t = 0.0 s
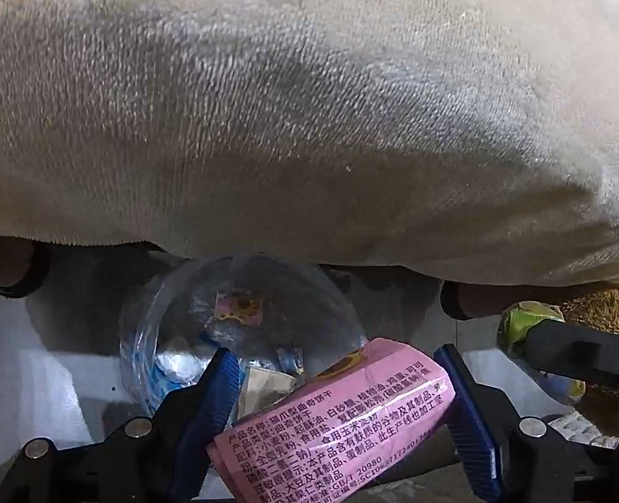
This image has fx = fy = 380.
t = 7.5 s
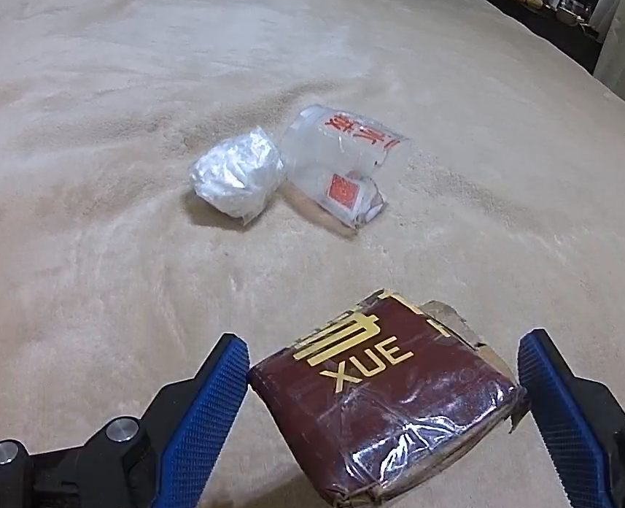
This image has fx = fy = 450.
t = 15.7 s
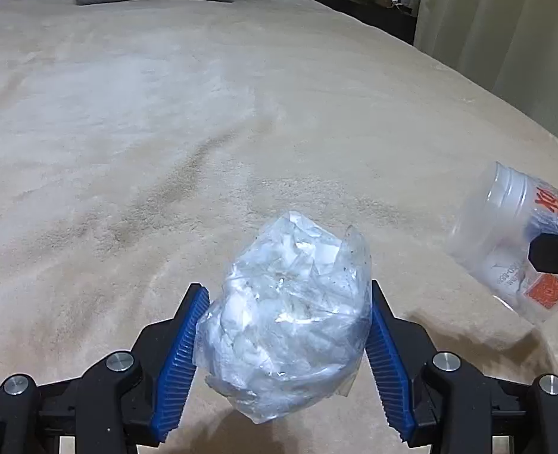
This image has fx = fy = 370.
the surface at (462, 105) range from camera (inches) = 26.6
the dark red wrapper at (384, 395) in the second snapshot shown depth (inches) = 3.8
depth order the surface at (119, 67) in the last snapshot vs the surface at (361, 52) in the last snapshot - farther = surface at (361, 52) in the last snapshot
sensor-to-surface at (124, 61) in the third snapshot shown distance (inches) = 21.8
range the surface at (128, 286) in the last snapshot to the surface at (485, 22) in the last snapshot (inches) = 76.5
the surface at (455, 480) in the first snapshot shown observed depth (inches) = 16.1
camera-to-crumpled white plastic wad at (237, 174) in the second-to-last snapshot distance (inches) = 10.6
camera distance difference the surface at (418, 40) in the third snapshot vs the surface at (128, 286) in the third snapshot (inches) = 61.9
